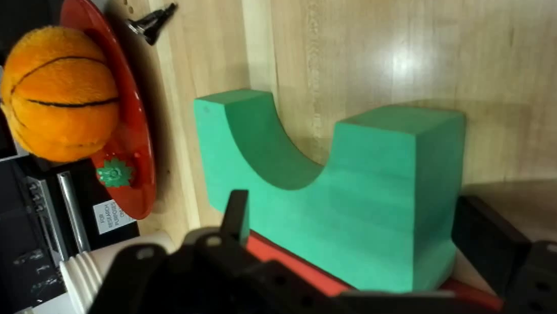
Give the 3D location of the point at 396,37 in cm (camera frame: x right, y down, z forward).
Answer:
(5.0, -5.0, 15.7)

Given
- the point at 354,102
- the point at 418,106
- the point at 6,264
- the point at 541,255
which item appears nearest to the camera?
the point at 541,255

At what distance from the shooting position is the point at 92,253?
0.402m

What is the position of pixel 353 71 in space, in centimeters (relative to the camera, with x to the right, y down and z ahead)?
(3.6, -4.1, 17.8)

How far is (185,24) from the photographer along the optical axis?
284 millimetres

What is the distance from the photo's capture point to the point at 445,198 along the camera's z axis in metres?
0.145

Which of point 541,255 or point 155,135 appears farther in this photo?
point 155,135

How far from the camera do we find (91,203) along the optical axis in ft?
9.090

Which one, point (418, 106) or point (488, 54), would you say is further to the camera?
point (418, 106)

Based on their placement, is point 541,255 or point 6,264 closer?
point 541,255

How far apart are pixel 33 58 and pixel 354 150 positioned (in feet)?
1.139

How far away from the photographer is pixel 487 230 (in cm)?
13.2

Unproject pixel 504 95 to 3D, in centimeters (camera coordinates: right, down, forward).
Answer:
(8.0, -2.2, 13.2)

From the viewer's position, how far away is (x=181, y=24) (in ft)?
0.950

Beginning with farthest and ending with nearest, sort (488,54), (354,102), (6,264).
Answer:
(6,264)
(354,102)
(488,54)

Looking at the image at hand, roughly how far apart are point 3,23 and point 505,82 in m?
2.913

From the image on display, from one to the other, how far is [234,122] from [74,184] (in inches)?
112.43

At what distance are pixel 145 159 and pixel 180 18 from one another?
0.634ft

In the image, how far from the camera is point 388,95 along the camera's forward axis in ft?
0.552

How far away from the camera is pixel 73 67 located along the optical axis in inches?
14.52

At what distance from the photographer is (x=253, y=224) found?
215 millimetres

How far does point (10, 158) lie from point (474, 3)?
3.298 m

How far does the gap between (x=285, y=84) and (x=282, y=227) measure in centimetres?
8.3
